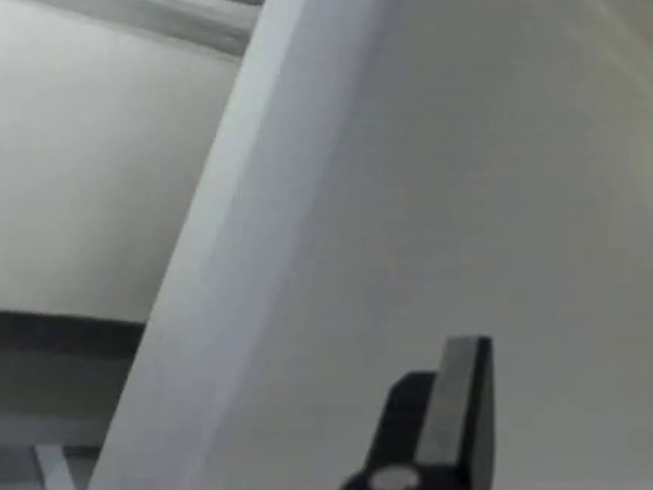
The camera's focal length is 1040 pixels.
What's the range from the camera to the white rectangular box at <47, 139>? The white rectangular box at <47, 139> sits about 37.6 centimetres away.
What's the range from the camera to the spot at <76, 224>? The spot at <76, 224> sits about 39.4 centimetres away.
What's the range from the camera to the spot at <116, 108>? The spot at <116, 108> sits about 37.9 centimetres away.
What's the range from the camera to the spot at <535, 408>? The spot at <535, 408> sits about 30.8 centimetres away.
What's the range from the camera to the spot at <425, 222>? The spot at <425, 222> sits about 25.7 centimetres away.
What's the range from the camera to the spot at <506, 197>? The spot at <506, 197> sits about 26.4 centimetres away.
